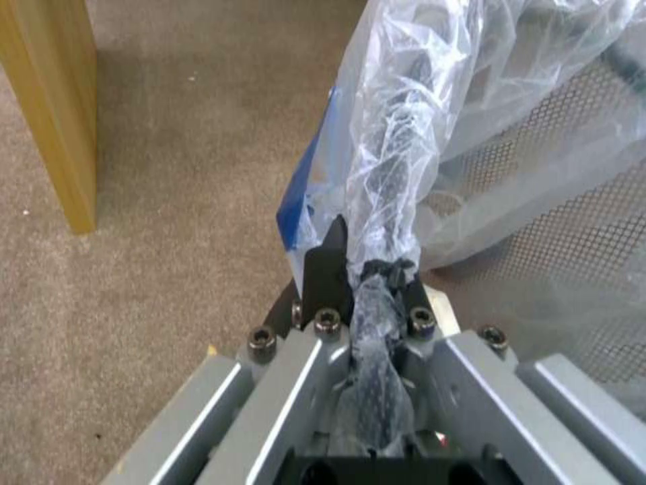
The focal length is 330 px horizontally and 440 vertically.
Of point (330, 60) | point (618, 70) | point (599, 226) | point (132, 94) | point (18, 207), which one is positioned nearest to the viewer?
point (618, 70)

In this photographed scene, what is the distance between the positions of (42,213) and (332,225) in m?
0.49

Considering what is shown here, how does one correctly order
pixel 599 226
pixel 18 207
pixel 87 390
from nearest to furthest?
pixel 599 226 → pixel 87 390 → pixel 18 207

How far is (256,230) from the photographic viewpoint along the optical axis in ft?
1.59

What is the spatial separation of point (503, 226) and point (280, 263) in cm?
30.4

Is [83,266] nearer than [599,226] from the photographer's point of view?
No

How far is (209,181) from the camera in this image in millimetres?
521

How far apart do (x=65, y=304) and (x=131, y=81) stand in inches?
14.81

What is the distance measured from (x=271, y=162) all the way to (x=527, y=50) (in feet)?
1.48

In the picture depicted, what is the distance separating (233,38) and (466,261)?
28.59 inches

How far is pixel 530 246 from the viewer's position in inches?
8.58

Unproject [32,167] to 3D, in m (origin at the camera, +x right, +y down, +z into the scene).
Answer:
(-0.433, -0.086, 0.478)

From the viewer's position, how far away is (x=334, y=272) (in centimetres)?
11.5

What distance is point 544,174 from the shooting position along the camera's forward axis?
198 mm

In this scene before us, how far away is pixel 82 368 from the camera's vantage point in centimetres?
34.8

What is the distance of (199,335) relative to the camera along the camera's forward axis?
0.39m

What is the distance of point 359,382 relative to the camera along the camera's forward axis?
0.311 feet

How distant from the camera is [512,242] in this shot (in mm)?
223

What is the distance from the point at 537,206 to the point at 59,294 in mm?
491

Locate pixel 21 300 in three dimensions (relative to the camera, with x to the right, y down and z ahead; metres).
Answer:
(-0.353, 0.049, 0.375)

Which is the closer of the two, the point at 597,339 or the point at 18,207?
the point at 597,339

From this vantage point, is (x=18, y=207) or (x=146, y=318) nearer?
(x=146, y=318)

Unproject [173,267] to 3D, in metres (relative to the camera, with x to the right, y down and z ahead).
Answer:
(-0.200, 0.023, 0.432)
